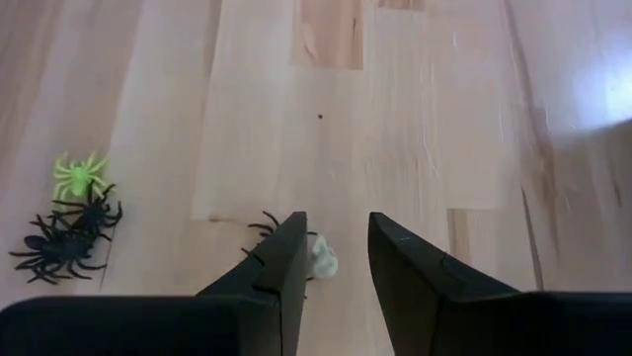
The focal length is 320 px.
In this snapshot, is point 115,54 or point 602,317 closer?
point 602,317

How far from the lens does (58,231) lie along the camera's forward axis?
14.6 centimetres

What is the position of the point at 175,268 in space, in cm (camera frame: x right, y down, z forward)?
(-6.5, 4.3, 14.9)

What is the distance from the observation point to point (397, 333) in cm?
8.1

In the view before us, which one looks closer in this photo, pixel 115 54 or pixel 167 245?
pixel 167 245

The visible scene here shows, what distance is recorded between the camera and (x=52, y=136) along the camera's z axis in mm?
162

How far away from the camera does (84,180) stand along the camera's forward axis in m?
0.15

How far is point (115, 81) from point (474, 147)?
0.20 m

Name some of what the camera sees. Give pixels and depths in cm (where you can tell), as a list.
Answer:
- pale trinket (321, 258): 15.5 cm
- black spider (264, 226)

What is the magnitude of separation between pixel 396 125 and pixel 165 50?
0.14 meters

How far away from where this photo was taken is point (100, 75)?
174 millimetres

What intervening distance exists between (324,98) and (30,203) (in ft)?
0.51

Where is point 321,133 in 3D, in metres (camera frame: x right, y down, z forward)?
(0.004, -0.023, 0.174)

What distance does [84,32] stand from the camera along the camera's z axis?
181 millimetres

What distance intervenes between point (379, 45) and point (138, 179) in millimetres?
154

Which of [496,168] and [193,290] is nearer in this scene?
[193,290]

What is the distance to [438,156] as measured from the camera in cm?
17.6

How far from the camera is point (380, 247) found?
91 mm
